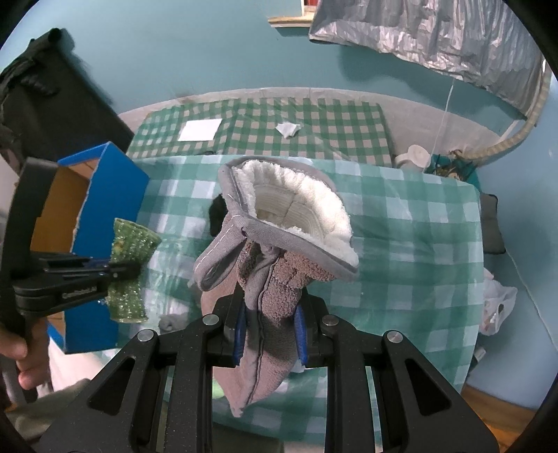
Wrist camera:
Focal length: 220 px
The z-distance from the camera to pixel 450,203 is 23.4 centimeters.
Seen from the camera, pixel 286,111 lies at a depth of 75.4 centimeters.
In this image, the depth of pixel 258,44 is roughly 55.5 centimeters.
The distance between the lens and pixel 354,138 is 67.9 centimeters.
Seen from the camera, pixel 420,94 lies at a depth of 57.4 centimeters.
As far as I can tell, pixel 209,255 is 9.7 centimeters from the camera.
